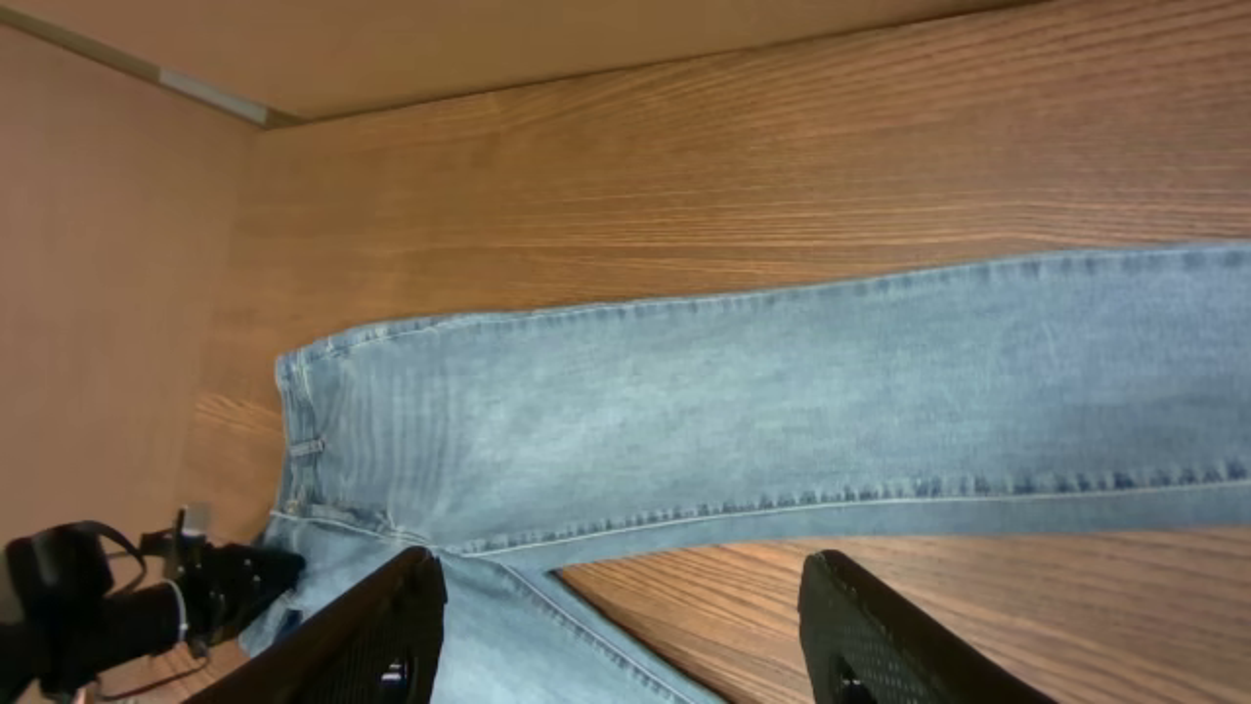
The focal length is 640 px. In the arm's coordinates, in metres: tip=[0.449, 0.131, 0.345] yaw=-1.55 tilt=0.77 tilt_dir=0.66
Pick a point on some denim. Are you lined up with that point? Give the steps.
Denim: at (997, 397)
Going straight down, the gripper lands at: (906, 488)
Offset right in the image ≈ 0.054 m
Offset up in the image ≈ 0.055 m
Image right, in the arm's axes = (cos(yaw), sin(yaw)) = (cos(-1.55), sin(-1.55)) = (0.021, -1.000)
Image up, in the arm's axes = (-sin(yaw), cos(yaw)) = (1.000, 0.021)
Move = offset right × image right + offset up × image up = 0.054 × (0.021, -1.000) + 0.055 × (1.000, 0.021) = (0.056, -0.053) m
Goal = tip + move = (0.449, 0.131) + (0.056, -0.053) = (0.505, 0.078) m
Length of the move = √(0.056² + (-0.053)²) = 0.077 m
Lined up (within 0.02 m)? 0.077 ≥ 0.02, so no
